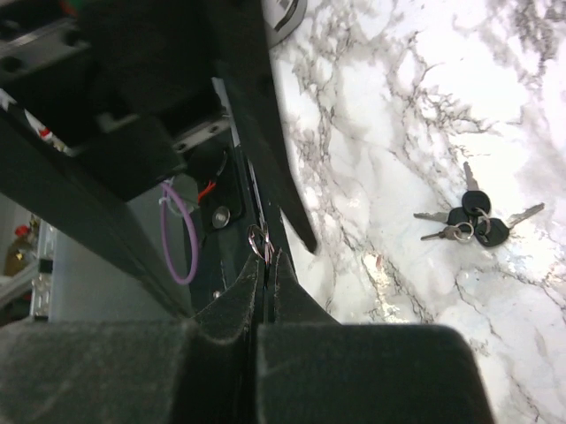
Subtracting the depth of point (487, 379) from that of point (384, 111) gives 114 mm.
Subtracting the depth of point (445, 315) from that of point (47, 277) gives 405 mm.
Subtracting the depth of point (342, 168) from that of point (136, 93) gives -252 mm.
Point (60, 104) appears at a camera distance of 131 mm.
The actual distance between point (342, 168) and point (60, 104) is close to 295 mm.
